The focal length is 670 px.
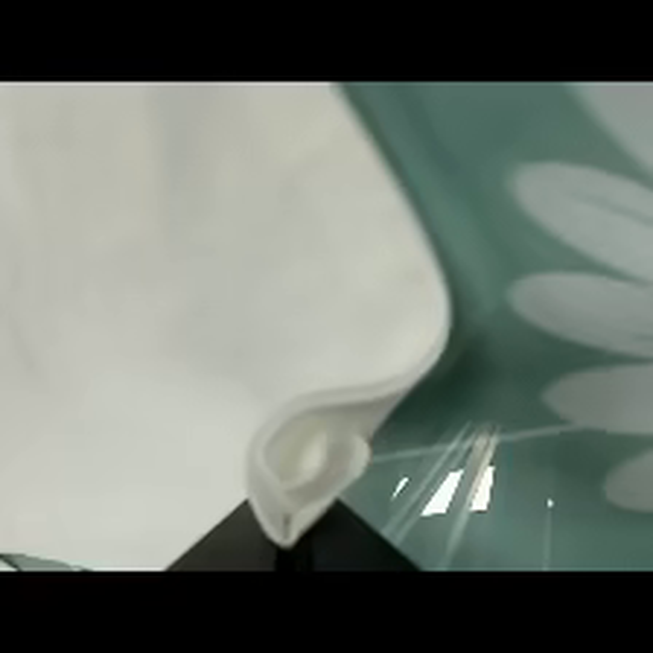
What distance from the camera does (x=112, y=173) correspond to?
7.77 inches

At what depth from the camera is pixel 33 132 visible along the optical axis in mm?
208

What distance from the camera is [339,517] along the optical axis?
158 mm
